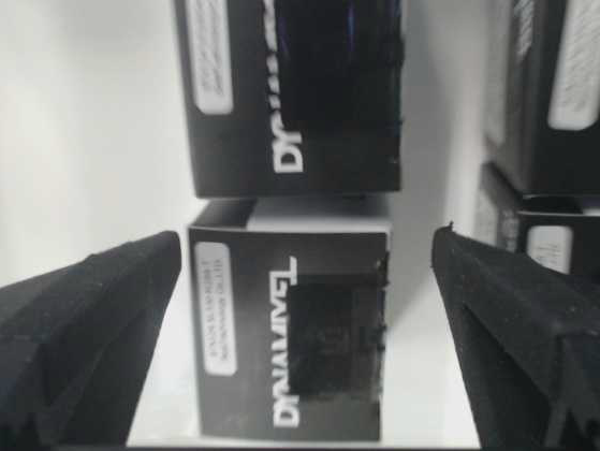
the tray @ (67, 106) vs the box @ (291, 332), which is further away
The tray.

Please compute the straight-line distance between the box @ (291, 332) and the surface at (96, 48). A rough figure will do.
4 inches.

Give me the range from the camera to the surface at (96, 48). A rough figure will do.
8 inches.

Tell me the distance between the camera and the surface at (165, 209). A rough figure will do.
8 inches.

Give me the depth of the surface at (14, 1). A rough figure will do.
8 inches.

